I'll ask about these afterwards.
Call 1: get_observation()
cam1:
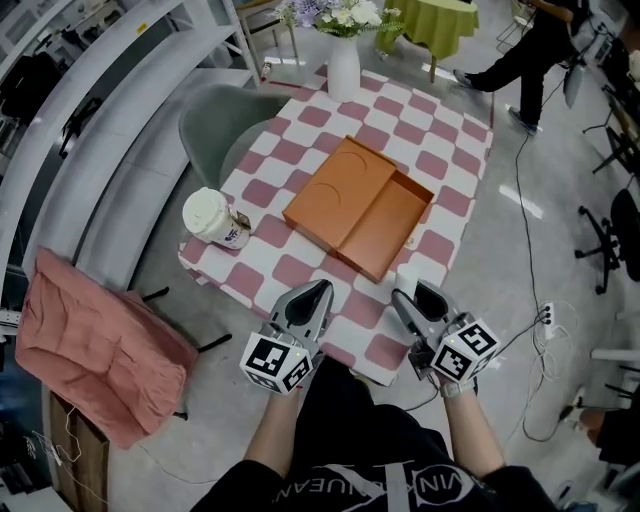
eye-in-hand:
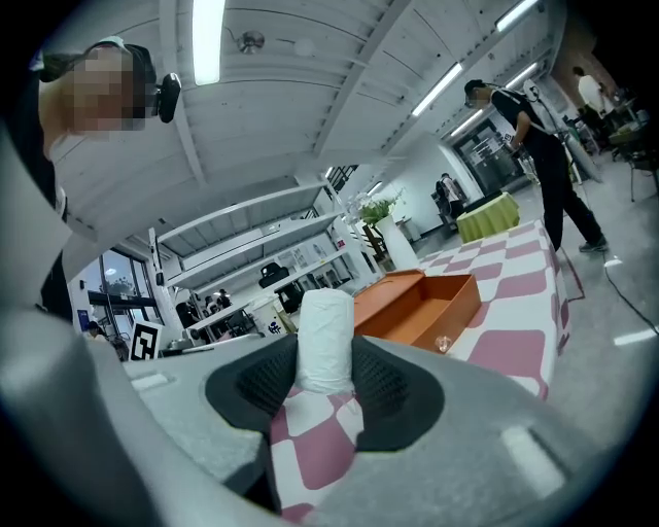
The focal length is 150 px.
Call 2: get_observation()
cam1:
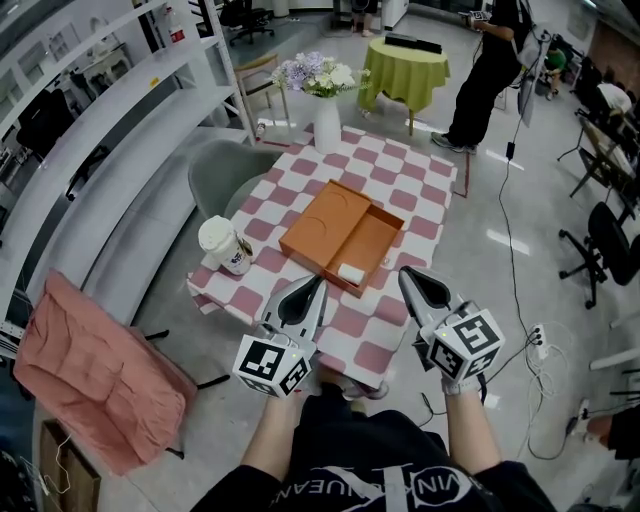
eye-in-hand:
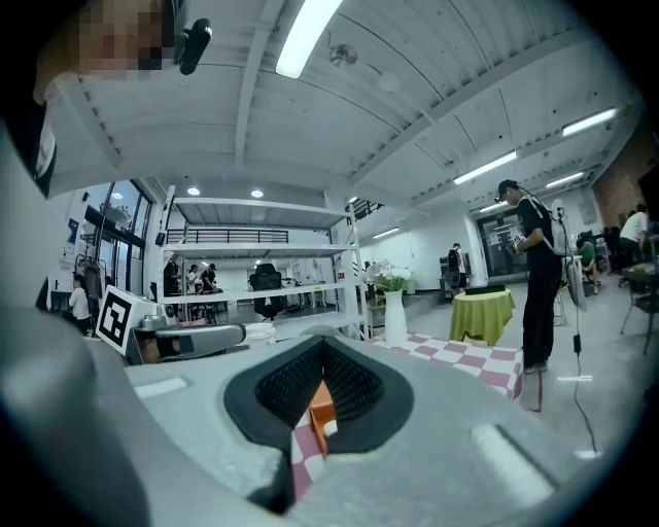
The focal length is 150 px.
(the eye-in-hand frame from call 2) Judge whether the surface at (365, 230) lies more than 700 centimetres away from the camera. No
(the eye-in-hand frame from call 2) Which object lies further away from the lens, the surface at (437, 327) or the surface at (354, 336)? The surface at (437, 327)
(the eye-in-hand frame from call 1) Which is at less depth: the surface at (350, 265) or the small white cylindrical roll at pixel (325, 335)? The small white cylindrical roll at pixel (325, 335)
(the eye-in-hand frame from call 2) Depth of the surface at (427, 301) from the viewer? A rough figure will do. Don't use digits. Three hundred forty-nine centimetres
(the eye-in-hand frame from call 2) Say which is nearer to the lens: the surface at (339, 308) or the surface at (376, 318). The surface at (376, 318)
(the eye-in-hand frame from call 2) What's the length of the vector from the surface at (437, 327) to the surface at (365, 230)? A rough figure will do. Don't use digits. Three hundred ninety-five centimetres
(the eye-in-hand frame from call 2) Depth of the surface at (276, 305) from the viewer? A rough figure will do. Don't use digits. Two hundred forty-seven centimetres
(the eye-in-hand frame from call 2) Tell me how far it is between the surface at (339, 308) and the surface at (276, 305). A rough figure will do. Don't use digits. One hundred six centimetres
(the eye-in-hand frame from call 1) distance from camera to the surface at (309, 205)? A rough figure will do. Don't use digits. Two hundred twenty-one centimetres
